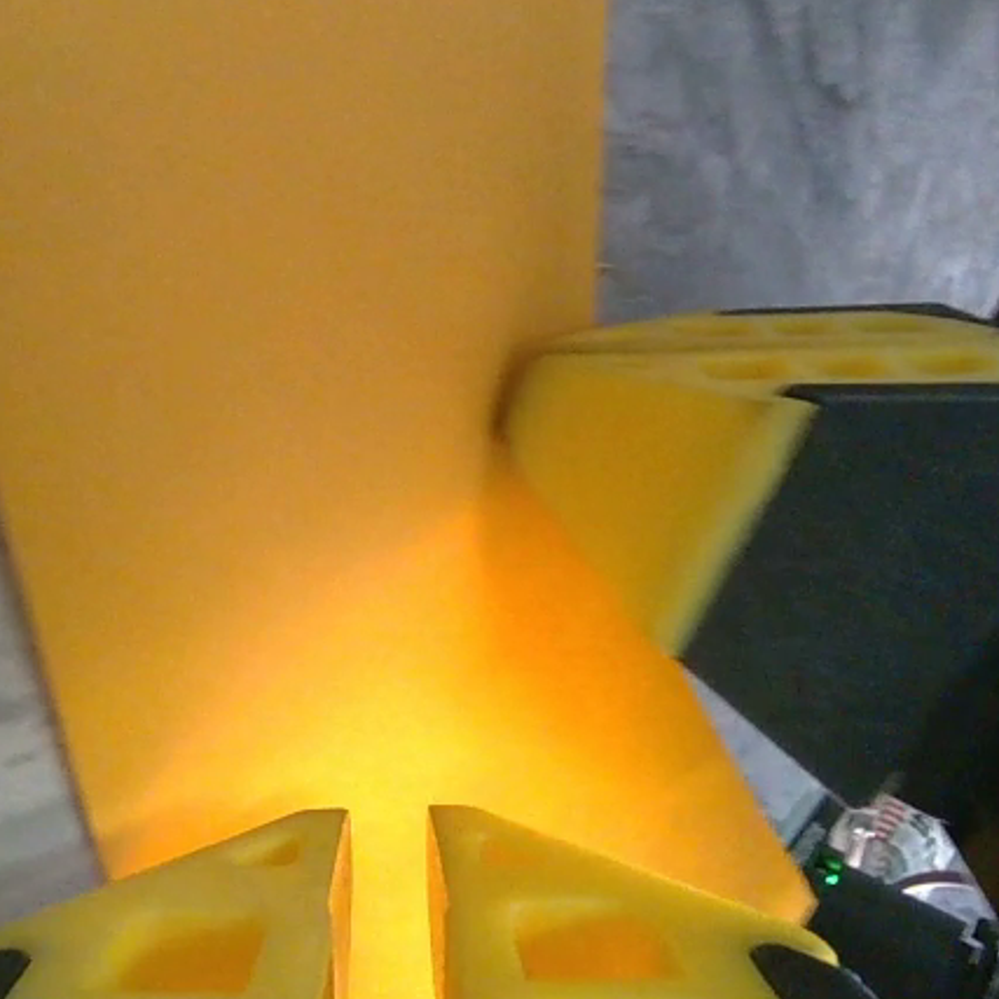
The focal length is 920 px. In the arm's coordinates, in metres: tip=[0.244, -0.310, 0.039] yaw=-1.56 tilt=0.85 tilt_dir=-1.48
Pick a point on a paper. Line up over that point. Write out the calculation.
Paper: at (267, 370)
Going straight down, the gripper lands at: (222, 753)
Offset right in the image ~ 0.009 m
Offset up in the image ~ 0.045 m
Image right, in the arm's axes = (cos(yaw), sin(yaw)) = (cos(-1.56), sin(-1.56)) = (0.011, -1.000)
Image up, in the arm's axes = (-sin(yaw), cos(yaw)) = (1.000, 0.011)
Move = offset right * image right + offset up * image up = 0.009 * (0.011, -1.000) + 0.045 * (1.000, 0.011) = (0.045, -0.009) m
Goal = tip + move = (0.244, -0.310) + (0.045, -0.009) = (0.289, -0.319) m
Length of the move = sqrt(0.045**2 + (-0.009)**2) = 0.046 m
Already lined up (within 0.02 m)? 0.046 >= 0.02, so no
